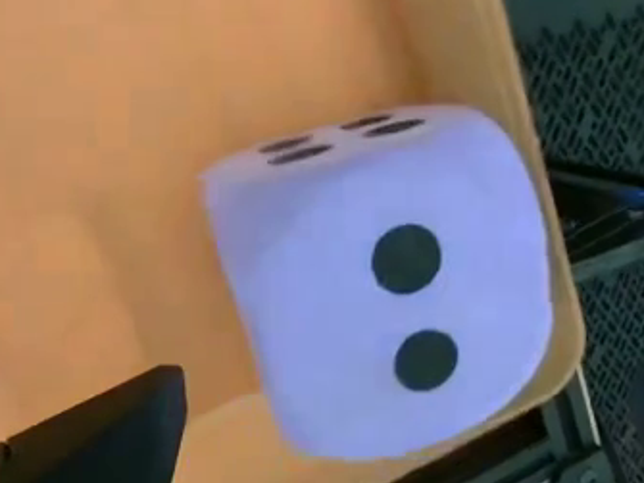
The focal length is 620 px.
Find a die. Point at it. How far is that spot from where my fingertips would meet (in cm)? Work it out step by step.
Where the fingertips would meet: at (407, 389), depth ≈ 10.9 cm
Die: at (375, 214), depth ≈ 13.7 cm
Forward = object depth - fingertip depth = 13.7 - 10.9 = 2.8 cm
Right of the fingertips ≈ -0.4 cm
Down from the fingertips ≈ -3.4 cm
Distance = sqrt(forward^2 + right^2 + down^2) = sqrt(2.8^2 + (-0.4)^2 + (-3.4)^2) = 4.4 cm
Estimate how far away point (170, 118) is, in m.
0.20
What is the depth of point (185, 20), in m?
0.19
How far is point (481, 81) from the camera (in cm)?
16.9
